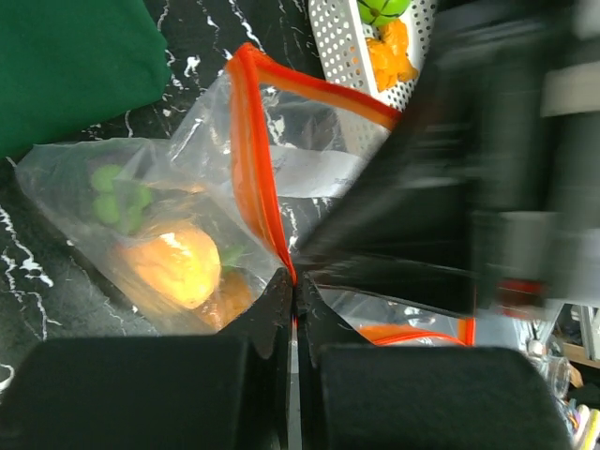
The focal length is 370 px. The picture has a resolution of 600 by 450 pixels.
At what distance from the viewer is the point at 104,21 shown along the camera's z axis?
0.27 meters

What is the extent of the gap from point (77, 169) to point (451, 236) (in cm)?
27.0

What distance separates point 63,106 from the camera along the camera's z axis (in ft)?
0.84

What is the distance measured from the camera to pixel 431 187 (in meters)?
0.11

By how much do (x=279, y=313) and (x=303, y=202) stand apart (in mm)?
340

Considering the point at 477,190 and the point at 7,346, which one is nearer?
the point at 477,190

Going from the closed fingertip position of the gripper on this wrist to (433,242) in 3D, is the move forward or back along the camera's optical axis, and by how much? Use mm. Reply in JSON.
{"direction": "back", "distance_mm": 29}

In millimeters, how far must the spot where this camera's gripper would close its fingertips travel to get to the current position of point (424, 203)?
60

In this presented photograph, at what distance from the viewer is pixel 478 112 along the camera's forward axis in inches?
3.37

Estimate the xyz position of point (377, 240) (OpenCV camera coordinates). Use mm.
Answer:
(27, 4, 129)

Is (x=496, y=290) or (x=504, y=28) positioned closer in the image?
(x=504, y=28)

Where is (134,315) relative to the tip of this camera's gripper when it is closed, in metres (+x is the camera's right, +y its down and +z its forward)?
(-0.144, 0.057, 0.167)

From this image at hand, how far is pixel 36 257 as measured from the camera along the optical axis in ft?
0.89

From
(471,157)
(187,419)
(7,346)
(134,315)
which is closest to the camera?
(187,419)

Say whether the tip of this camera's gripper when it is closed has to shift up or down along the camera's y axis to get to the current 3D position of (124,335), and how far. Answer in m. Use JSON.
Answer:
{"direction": "down", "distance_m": 0.075}

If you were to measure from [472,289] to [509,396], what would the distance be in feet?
0.32

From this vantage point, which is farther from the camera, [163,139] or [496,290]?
[163,139]

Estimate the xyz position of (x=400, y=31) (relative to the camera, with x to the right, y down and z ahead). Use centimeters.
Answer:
(13.2, -26.1, 48.0)

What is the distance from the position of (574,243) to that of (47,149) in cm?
32.1

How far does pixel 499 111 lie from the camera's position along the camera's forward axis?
81 mm

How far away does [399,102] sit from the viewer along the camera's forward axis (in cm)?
52.7

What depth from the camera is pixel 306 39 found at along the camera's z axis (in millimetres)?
421

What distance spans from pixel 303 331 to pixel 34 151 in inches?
10.98

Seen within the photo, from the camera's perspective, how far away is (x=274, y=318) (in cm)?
9.2

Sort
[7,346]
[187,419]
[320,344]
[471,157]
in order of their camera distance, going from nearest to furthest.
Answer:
1. [187,419]
2. [320,344]
3. [471,157]
4. [7,346]

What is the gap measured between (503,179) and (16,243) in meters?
0.31

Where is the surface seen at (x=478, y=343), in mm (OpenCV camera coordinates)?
(358, 232, 732)
